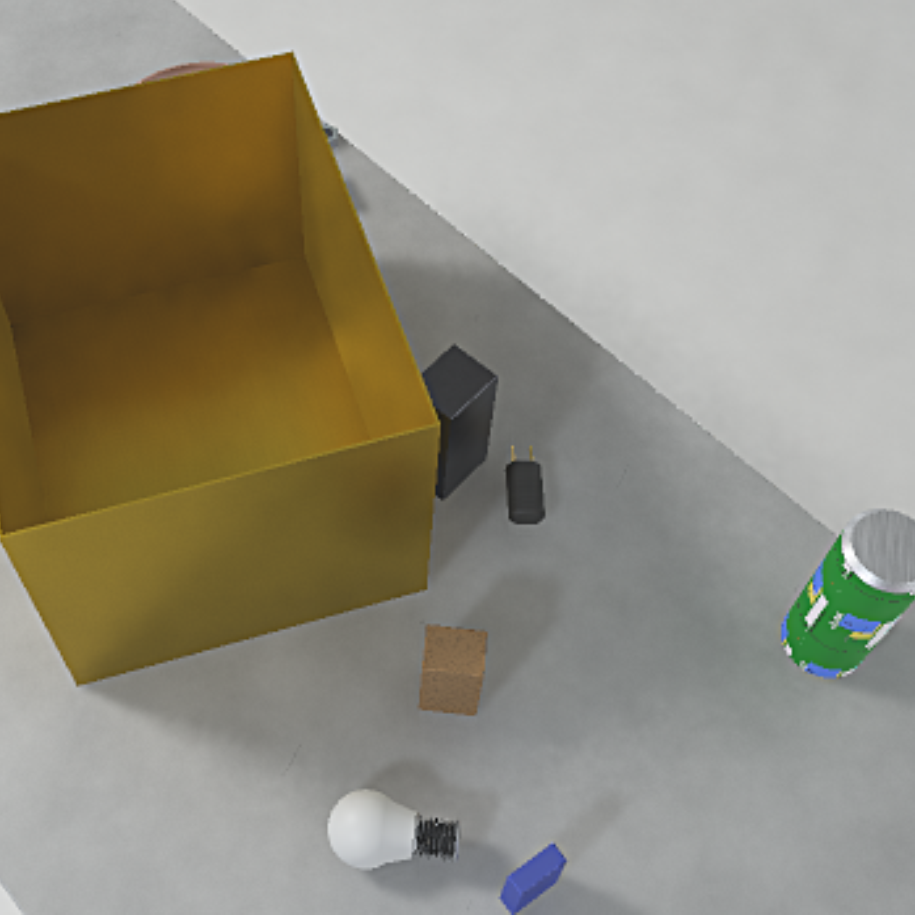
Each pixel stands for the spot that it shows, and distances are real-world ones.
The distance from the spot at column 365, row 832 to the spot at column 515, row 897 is 9.0 cm.
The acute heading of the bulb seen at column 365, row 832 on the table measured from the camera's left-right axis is 5 deg.
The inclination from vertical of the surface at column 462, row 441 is 0 deg.
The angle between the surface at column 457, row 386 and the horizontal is 1 deg.
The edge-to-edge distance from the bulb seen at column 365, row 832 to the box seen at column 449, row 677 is 6.5 cm.
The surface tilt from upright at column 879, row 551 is 90 deg.
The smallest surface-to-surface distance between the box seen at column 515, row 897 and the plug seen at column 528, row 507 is 22.7 cm.
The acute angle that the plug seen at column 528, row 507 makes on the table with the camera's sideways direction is 88 deg.
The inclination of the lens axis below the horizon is 58 deg.
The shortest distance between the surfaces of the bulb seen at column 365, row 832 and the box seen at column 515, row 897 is 3.0 cm.
